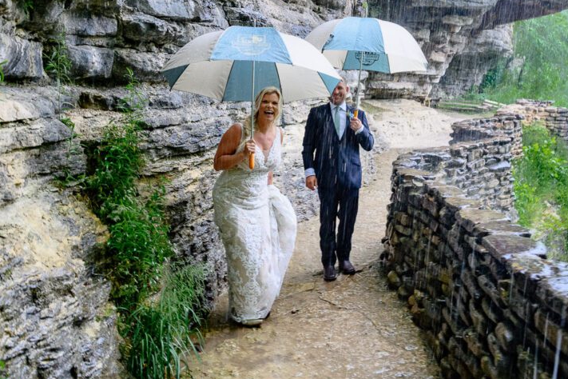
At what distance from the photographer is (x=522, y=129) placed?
611 inches

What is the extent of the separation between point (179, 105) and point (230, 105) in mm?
1077

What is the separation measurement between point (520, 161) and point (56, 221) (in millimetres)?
11497

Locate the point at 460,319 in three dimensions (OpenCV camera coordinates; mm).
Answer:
(1266, 930, 3768)

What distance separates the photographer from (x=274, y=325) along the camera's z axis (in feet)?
15.1

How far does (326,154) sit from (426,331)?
182cm

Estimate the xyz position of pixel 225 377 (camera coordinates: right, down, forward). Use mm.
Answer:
(-405, 1320, 3882)

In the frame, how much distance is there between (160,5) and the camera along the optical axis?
4578mm

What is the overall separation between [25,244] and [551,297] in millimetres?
2799

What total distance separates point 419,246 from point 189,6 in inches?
121

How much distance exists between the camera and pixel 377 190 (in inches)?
388

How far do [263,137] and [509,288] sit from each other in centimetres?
214

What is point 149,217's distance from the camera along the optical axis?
4035 mm

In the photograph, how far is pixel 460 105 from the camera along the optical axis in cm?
2004

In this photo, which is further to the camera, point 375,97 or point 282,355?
point 375,97

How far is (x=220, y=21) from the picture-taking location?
5.44 meters

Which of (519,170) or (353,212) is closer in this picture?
(353,212)

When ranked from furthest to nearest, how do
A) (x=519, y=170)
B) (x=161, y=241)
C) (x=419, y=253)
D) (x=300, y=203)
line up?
(x=519, y=170) > (x=300, y=203) > (x=419, y=253) > (x=161, y=241)

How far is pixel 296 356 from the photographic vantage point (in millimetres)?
4160

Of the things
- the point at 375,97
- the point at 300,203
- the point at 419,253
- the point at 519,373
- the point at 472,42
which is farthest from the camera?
the point at 472,42

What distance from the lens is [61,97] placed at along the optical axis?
12.2ft

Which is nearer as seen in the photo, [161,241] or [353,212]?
[161,241]

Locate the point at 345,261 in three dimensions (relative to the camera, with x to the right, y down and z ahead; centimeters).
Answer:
(64, 74, 555)
